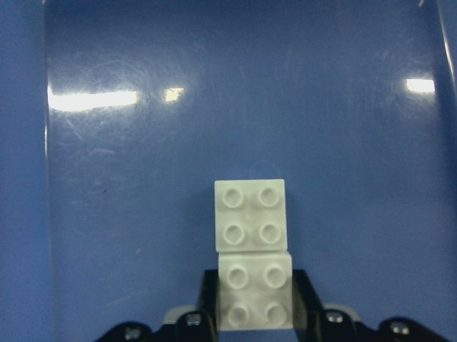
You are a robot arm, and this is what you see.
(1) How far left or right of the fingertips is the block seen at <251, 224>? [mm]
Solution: left by 2 mm
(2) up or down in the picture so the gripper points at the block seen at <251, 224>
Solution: up
